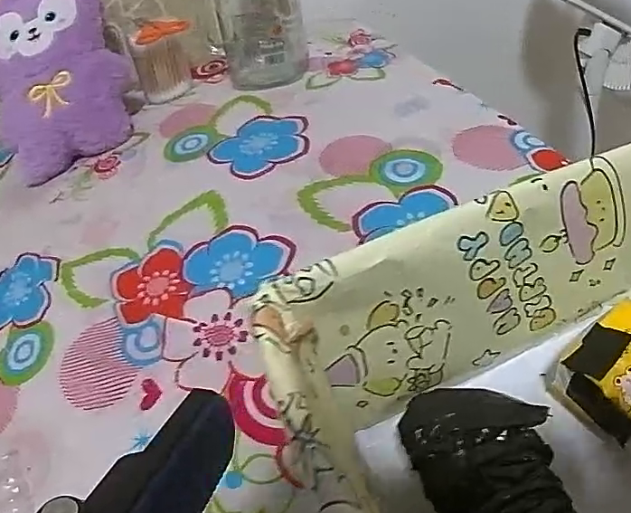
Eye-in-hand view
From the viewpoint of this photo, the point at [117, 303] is 32.9 cm away.
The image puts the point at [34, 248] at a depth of 39.7 cm.
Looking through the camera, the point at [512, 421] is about 18.3 cm away.
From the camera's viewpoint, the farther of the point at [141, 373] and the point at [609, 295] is the point at [141, 373].
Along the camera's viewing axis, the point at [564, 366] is 19.6 cm out.
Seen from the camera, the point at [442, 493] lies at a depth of 16.9 cm.
